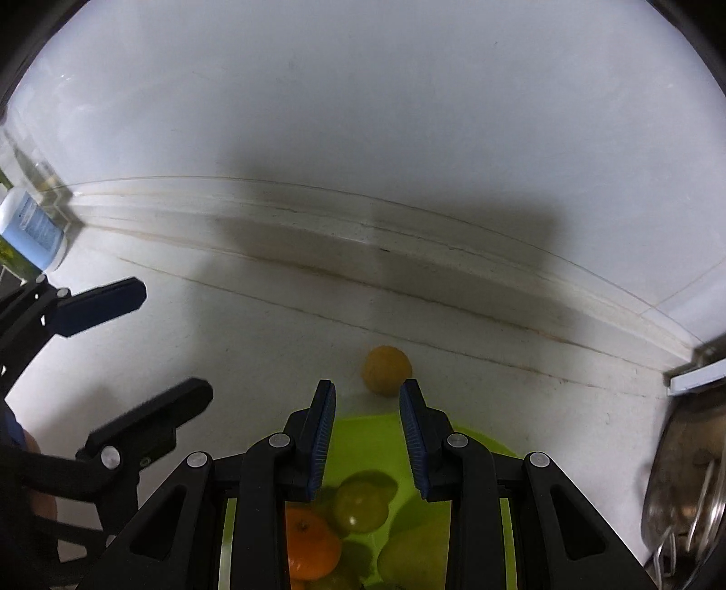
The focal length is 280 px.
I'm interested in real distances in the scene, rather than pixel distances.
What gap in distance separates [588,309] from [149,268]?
320mm

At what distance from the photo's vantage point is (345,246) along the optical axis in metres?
0.144

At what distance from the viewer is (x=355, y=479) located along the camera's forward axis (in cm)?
12.6

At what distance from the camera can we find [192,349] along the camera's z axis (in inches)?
6.21

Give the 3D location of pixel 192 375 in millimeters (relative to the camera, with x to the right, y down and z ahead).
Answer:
(-112, 41, 152)

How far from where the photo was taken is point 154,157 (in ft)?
0.374

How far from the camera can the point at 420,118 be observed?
8.0 centimetres

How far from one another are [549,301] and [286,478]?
154mm

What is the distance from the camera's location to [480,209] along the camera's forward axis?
0.112 metres

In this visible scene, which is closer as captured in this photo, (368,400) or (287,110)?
(287,110)

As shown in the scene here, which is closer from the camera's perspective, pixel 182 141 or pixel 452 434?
pixel 452 434

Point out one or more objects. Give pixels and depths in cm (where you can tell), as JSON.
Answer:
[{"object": "blue-labelled container", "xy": [32, 227]}, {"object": "lime green plate", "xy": [363, 436], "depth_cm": 12.8}, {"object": "green round fruit", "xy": [361, 506], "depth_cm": 11.0}, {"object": "stained ledge", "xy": [318, 236], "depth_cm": 14.3}, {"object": "yellow-green fruit", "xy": [413, 552]}, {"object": "small yellow-orange fruit", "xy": [387, 370], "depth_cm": 13.9}]

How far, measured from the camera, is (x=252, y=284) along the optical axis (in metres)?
0.175

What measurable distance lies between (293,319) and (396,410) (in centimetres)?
8.2

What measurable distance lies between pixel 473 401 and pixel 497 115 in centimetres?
15.0

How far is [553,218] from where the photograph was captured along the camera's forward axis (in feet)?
0.329

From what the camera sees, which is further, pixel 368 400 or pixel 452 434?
pixel 368 400

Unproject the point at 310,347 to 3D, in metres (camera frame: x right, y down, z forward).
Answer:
(-0.034, 0.021, 0.163)
